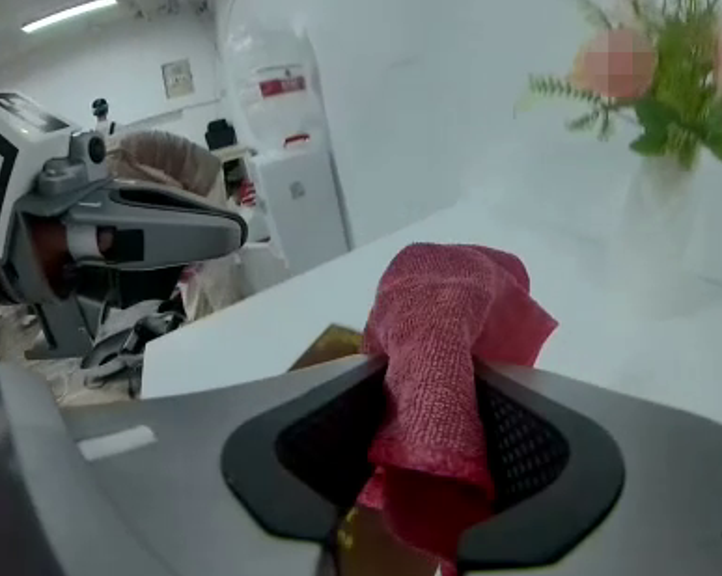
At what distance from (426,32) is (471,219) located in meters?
0.40

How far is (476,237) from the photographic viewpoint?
0.42 metres

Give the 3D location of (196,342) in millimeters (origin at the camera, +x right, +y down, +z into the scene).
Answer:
(-204, 72, 350)

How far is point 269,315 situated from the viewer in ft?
1.21

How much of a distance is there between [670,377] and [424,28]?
67.4 cm

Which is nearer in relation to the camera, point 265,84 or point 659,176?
point 659,176

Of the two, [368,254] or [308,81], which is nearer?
[368,254]

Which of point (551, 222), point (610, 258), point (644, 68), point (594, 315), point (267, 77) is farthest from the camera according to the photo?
point (267, 77)

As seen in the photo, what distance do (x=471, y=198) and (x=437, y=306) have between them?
0.50m

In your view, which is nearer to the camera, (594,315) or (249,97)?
(594,315)

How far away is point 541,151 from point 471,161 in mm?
156

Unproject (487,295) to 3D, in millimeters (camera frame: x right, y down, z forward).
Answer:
(48, 4, 102)

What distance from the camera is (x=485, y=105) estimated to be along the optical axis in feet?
1.24

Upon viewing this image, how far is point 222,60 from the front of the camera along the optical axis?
3.03m

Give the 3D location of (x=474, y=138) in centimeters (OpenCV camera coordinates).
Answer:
(20.4, -27.3, 43.6)

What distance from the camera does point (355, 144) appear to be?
83.6 centimetres

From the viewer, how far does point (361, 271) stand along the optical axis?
0.41 metres

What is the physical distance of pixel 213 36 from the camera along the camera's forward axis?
10.755 ft

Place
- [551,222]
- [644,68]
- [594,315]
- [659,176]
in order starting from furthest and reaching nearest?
[551,222]
[594,315]
[659,176]
[644,68]

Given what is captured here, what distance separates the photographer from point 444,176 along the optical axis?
555 millimetres

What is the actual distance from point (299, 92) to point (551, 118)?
93.5 cm

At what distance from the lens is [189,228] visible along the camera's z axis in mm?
155

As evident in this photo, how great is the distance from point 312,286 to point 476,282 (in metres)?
0.32
